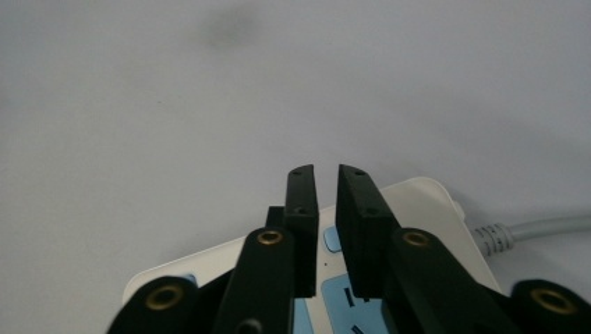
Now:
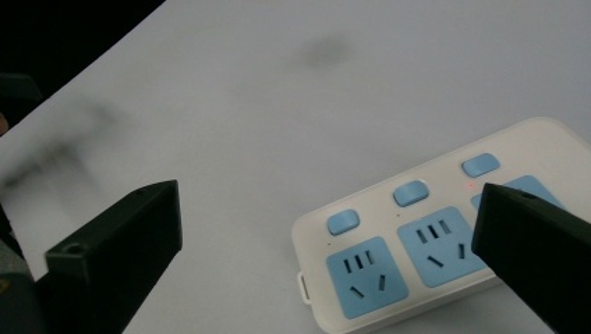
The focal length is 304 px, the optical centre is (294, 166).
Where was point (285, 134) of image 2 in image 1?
[162, 138]
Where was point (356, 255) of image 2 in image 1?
out of view
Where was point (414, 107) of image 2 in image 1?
[308, 123]
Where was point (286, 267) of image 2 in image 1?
hidden
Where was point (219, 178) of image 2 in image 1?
[83, 189]
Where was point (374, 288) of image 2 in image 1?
out of view
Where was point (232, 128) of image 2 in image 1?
[107, 121]
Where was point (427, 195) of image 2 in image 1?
hidden
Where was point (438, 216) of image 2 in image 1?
hidden
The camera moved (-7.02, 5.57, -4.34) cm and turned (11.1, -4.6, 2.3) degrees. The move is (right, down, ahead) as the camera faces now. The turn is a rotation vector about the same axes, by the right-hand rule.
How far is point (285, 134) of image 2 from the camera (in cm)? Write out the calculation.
Same point in image 1: (162, 138)
Lens distortion: small
With the camera's turn undone = (162, 138) rotated by (-11.1, 4.6, -2.3) degrees = (190, 202)
Shift in x = 190 - 285 = -95 px
Pixels from centre = 190 - 294 = -104 px
Depth = (focal length * move right - pixels from centre * move ahead) / shift = (304 * (-7.02) - (-104) * (-4.34)) / (-95) = (-2134.08 - 451.36) / (-95) = -2585.44 / (-95) = 27.2 cm
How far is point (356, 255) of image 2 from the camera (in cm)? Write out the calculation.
Same point in image 1: out of view, so can't triangulate
Estimated depth ~ 16.4 cm
